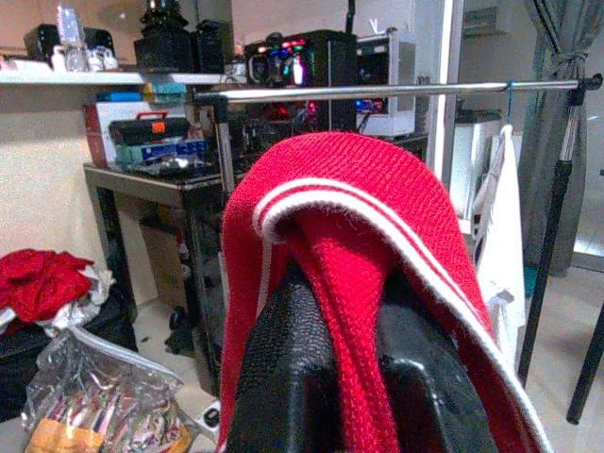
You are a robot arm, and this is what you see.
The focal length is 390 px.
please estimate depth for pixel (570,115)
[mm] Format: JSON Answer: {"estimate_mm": 775}
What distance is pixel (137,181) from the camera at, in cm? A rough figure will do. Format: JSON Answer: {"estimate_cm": 112}
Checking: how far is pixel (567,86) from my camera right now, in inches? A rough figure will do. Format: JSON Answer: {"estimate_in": 30}
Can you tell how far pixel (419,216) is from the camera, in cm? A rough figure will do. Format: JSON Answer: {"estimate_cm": 7}
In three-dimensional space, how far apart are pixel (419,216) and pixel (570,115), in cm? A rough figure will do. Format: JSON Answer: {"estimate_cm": 90}
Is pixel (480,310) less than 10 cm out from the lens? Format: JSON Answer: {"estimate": true}
